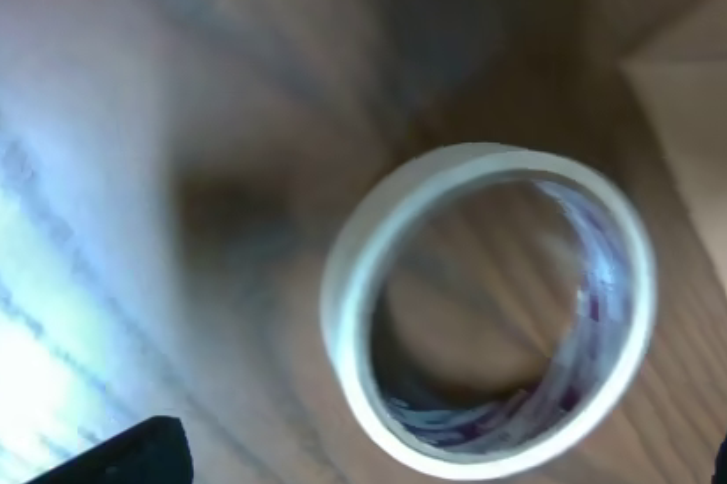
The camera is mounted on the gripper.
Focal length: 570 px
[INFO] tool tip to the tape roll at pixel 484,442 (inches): 2.9
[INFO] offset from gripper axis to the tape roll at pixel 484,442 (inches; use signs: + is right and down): 0.4, 2.0
